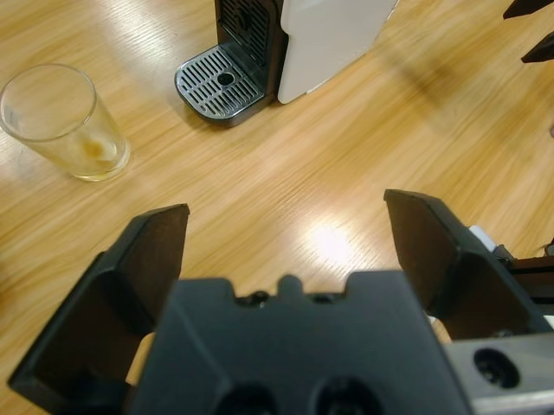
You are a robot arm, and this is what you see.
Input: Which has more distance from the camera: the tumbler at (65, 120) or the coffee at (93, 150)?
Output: My answer is the tumbler.
